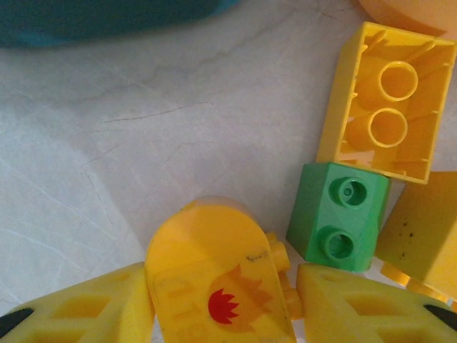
**If a caption for this image read 'the rounded yellow brick at pixel (207, 250) is on the right, the green brick at pixel (339, 225) is on the left', would the caption contain an error?**
Yes.

**With the origin at the green brick at pixel (339, 225) and x increasing to the right in the image, is the rounded yellow brick at pixel (207, 250)'s x coordinate negative or positive?**
Negative.

